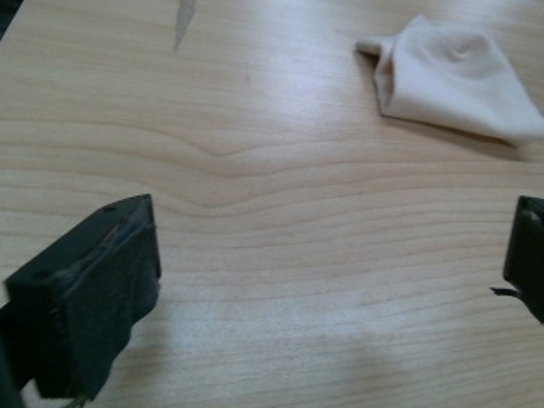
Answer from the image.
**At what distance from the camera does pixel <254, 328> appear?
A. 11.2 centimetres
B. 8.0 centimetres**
A

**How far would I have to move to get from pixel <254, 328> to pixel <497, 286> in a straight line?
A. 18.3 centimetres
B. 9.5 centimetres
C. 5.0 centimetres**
B

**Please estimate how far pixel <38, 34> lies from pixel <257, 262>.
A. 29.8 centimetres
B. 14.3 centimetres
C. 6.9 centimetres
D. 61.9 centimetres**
B

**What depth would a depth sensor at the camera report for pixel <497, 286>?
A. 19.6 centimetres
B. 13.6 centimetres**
B

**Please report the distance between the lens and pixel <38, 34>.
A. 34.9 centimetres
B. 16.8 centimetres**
B

